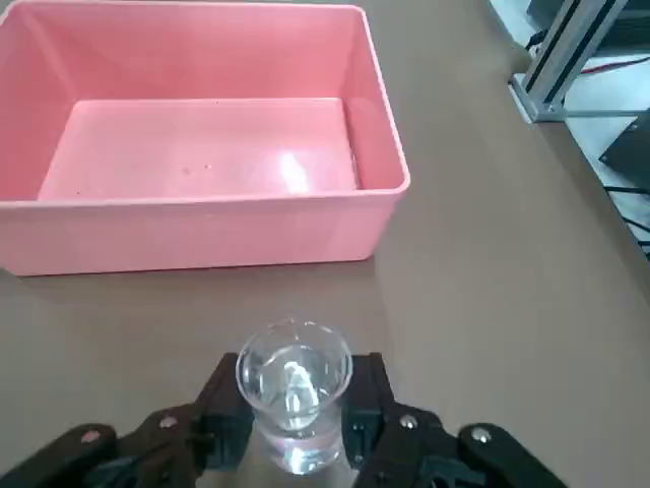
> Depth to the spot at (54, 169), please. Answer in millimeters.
377
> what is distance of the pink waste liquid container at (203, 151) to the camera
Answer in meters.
0.402
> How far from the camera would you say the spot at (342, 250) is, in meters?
0.325
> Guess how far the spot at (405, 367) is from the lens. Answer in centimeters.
29.9
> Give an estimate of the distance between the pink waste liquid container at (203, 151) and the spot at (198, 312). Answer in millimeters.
177
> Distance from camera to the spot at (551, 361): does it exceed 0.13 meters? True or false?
true
